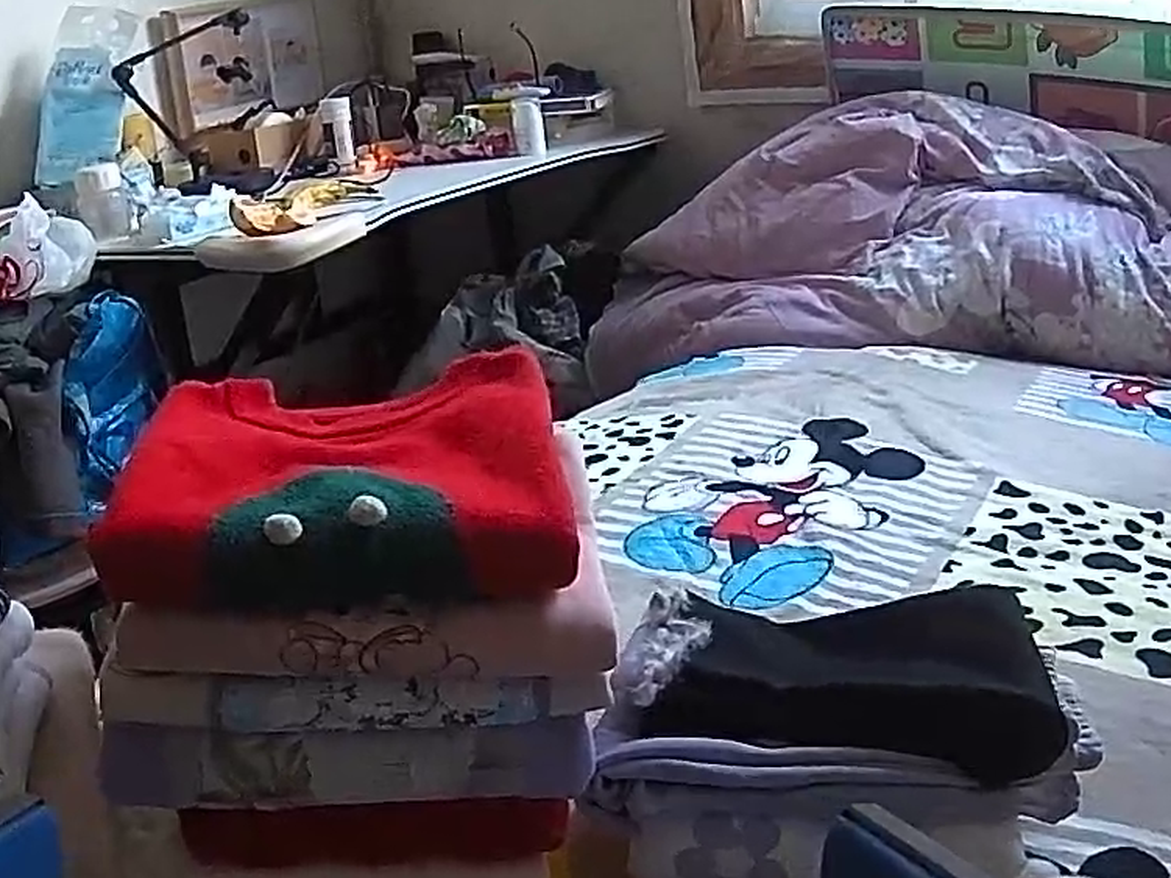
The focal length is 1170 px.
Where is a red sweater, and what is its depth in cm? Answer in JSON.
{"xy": [245, 504], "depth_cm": 45.8}
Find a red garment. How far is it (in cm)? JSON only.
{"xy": [479, 828], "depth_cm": 55.1}
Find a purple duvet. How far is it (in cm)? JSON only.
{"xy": [939, 201], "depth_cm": 144.2}
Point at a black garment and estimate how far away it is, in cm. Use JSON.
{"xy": [939, 674], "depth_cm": 56.1}
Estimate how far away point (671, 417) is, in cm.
122.9
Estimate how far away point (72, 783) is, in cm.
50.9
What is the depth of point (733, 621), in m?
0.64
